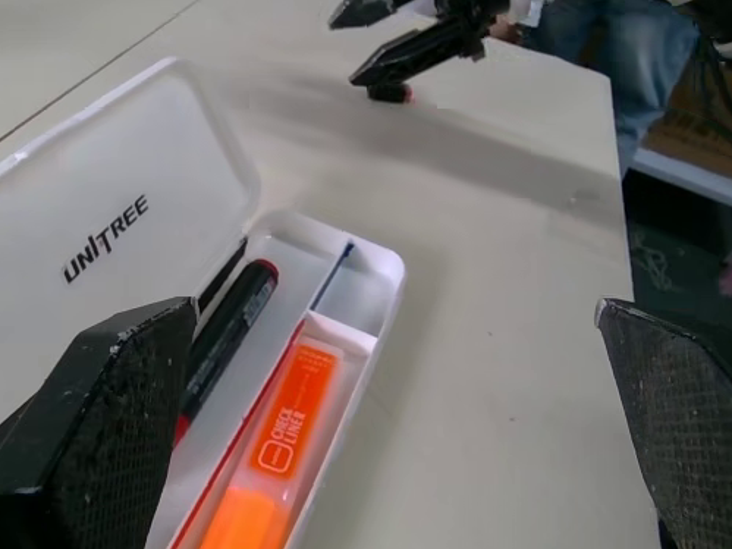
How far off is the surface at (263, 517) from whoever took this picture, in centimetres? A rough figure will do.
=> It's about 21 centimetres away.
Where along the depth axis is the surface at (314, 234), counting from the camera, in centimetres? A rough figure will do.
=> The camera is 32 centimetres from the surface at (314, 234).
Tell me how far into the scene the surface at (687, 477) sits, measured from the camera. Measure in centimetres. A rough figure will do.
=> It's 8 centimetres away.
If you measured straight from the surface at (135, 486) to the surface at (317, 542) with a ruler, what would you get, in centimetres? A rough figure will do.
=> I'd say 17 centimetres.
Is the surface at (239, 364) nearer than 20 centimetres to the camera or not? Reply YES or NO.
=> NO
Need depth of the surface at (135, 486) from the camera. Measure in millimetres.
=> Its depth is about 73 millimetres.
